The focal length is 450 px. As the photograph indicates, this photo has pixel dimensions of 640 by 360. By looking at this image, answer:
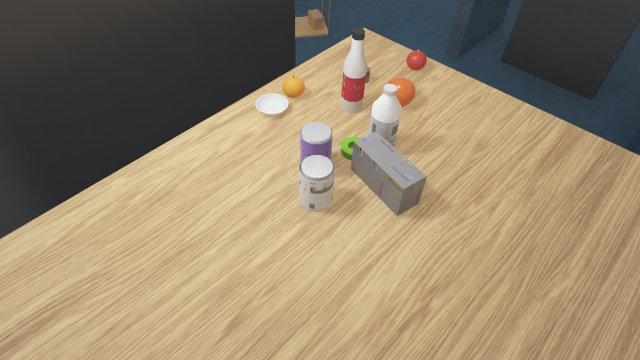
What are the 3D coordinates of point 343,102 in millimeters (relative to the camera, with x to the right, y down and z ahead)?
(64, -211, 1201)

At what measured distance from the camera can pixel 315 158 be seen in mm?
944

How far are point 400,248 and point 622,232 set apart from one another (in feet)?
1.604

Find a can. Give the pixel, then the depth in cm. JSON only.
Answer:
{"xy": [315, 140], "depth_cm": 98.0}

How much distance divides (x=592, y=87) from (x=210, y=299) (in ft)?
7.353

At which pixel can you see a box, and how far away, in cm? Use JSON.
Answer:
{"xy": [388, 173], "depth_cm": 94.5}

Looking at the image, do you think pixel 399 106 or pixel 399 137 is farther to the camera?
pixel 399 137

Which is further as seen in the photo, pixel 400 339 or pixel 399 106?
pixel 399 106

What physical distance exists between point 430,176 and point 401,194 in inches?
6.64

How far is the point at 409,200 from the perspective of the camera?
970mm

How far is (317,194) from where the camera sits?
0.940 m

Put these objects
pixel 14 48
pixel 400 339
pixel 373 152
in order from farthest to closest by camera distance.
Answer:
pixel 14 48 > pixel 373 152 > pixel 400 339

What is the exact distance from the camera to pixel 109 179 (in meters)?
1.033

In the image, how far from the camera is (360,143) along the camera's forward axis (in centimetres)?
100.5

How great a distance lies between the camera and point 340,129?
46.08 inches

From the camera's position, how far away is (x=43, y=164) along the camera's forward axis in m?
1.280

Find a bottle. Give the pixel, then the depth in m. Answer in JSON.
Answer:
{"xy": [354, 74], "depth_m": 1.120}

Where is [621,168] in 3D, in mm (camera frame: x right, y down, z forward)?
(740, -28, 1102)

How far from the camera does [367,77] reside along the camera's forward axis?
51.05 inches

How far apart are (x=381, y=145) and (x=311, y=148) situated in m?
0.156
